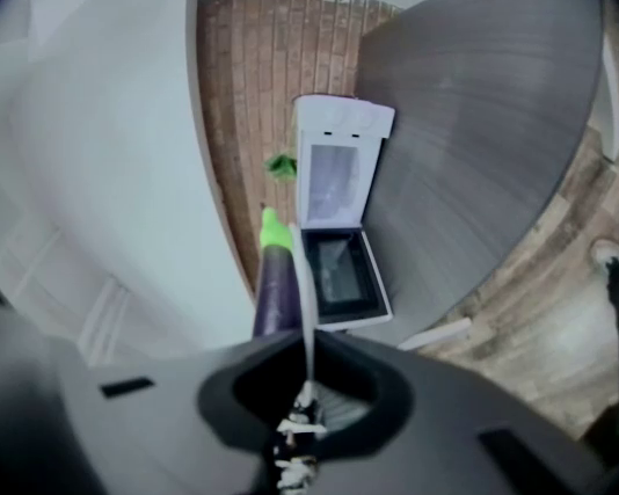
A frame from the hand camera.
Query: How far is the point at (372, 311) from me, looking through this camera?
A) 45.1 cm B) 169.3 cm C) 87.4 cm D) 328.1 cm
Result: A
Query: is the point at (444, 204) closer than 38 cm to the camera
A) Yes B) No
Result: A
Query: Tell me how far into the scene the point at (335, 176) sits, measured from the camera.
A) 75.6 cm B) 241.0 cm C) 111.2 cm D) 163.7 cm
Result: A
